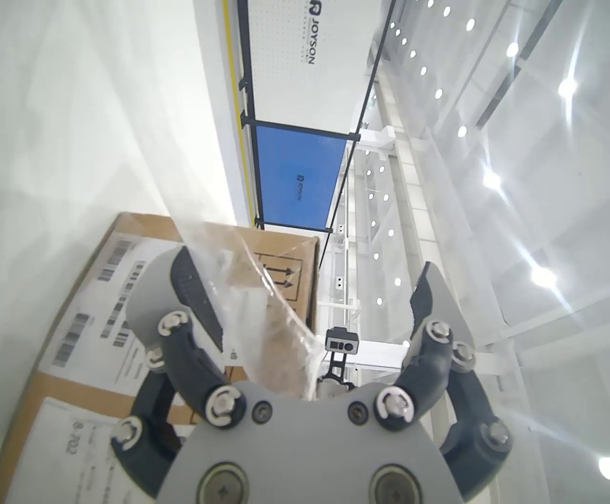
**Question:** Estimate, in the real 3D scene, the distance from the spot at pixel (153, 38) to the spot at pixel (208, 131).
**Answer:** Roughly 13.2 cm.

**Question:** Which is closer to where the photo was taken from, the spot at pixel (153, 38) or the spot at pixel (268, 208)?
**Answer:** The spot at pixel (153, 38) is closer to the camera.

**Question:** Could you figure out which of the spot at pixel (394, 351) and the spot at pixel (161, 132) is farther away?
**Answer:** That would be the spot at pixel (394, 351).

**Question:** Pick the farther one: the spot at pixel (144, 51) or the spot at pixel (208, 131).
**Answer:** the spot at pixel (208, 131)

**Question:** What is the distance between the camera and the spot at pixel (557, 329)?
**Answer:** I'd estimate 391.8 cm.

